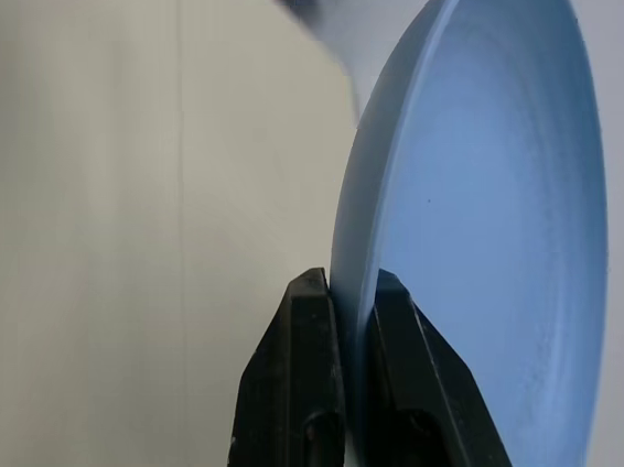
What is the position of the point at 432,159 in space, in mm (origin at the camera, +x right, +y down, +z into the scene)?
(36, -22, 132)

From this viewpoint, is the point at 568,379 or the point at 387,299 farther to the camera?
the point at 568,379

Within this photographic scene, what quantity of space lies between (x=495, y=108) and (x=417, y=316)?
111mm

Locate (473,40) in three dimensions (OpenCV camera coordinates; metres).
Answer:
(0.050, -0.060, 0.136)

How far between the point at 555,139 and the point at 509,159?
0.032 m

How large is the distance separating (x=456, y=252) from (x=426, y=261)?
20mm

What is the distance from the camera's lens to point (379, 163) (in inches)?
2.88

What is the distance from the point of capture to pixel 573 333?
19.7cm

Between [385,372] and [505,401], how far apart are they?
0.449 feet

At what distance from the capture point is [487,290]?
167mm

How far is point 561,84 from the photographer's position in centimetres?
17.2

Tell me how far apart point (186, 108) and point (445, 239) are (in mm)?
326

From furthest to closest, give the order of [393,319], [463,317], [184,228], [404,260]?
[184,228] > [463,317] > [404,260] > [393,319]

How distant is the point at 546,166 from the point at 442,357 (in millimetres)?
149

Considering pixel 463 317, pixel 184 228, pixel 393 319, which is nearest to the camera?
pixel 393 319

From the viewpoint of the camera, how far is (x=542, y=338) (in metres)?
0.192

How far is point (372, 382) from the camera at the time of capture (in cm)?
6.8

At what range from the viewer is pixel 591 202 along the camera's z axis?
201 millimetres

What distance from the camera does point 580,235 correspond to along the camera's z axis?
20.2cm

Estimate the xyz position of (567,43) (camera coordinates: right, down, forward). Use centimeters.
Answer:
(9.4, -7.0, 16.3)

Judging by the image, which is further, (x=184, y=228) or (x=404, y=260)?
(x=184, y=228)

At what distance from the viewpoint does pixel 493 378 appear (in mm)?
173

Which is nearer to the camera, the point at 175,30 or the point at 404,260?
the point at 404,260
